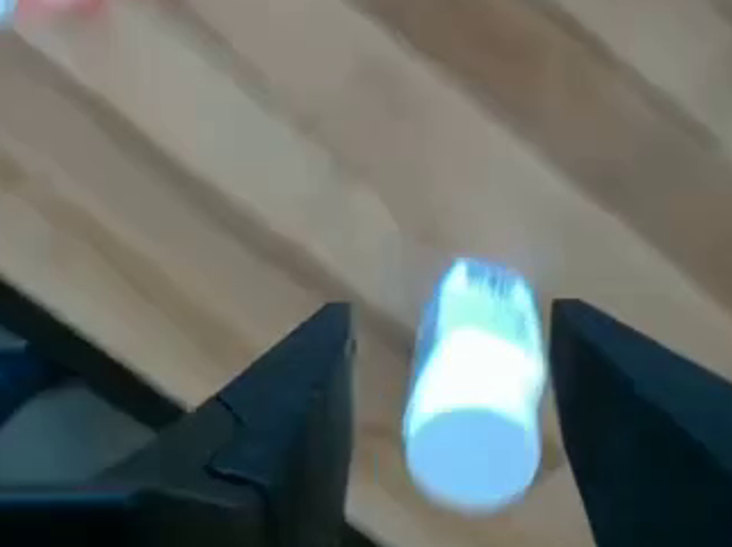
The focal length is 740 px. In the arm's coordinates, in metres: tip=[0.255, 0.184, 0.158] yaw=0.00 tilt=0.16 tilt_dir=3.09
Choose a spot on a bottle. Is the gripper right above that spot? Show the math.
Bottle: pixel (475, 409)
Spot straight below the gripper: (499, 96)
Gap right in the picture ≈ -0.001 m
Gap up in the picture ≈ -0.070 m
Picture right, in the arm's axes = (cos(yaw), sin(yaw)) = (cos(0.00), sin(0.00)) = (1.000, 0.000)
Picture up, in the arm's axes = (-sin(yaw), cos(yaw)) = (0.000, 1.000)
Move = gap right × picture right + gap up × picture up = -0.001 × (1.000, 0.000) + (-0.070) × (0.000, 1.000) = (-0.001, -0.070) m
Target = tip + move = (0.255, 0.184) + (-0.001, -0.070) = (0.254, 0.114) m
Length of the move = √((-0.001)² + (-0.070)²) = 0.070 m
Lined up (within 0.02 m)? 0.070 ≥ 0.02, so no
